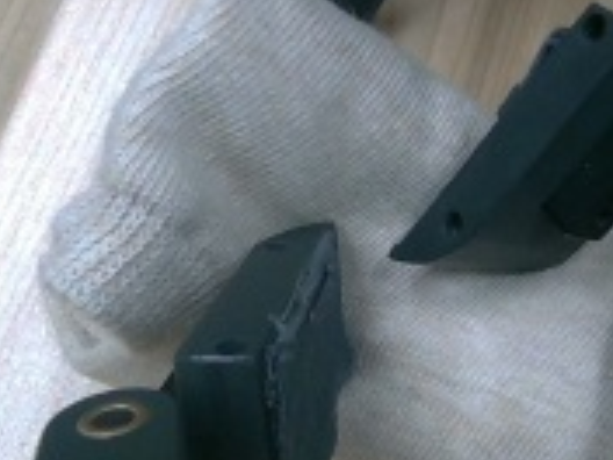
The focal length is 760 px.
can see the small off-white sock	yes
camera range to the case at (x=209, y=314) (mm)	no case in view
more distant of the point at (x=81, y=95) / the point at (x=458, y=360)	point at (x=81, y=95)
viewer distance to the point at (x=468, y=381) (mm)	96
